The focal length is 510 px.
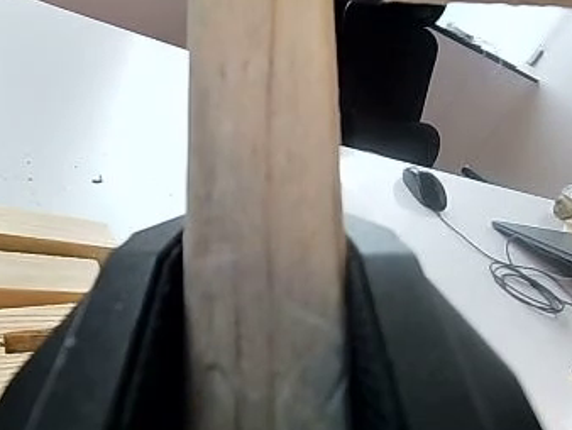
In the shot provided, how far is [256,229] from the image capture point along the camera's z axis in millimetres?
77

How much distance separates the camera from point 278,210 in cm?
7.7

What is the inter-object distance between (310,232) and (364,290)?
0.01m

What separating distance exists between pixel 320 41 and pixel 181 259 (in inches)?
1.69

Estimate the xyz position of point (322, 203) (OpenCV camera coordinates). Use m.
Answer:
(0.005, -0.002, 0.078)

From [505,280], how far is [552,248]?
16.0 centimetres

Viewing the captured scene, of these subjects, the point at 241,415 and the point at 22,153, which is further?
the point at 22,153

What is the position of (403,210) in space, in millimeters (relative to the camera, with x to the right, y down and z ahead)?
(170, -6, 745)

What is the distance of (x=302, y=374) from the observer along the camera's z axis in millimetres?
73

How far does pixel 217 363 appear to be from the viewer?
74 millimetres

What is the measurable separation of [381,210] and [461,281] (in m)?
0.14

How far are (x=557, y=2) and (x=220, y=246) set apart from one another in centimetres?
8.3

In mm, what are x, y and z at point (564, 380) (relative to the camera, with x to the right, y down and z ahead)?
(294, 174, 555)

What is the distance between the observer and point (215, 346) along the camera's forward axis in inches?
2.91

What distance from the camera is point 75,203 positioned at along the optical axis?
41.3cm

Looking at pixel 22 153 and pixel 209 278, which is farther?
pixel 22 153

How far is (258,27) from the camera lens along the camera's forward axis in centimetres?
8.5

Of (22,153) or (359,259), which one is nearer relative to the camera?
(359,259)

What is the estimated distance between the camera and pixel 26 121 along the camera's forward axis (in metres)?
0.48

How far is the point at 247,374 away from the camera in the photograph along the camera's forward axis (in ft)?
0.24

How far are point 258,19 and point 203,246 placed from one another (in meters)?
0.04
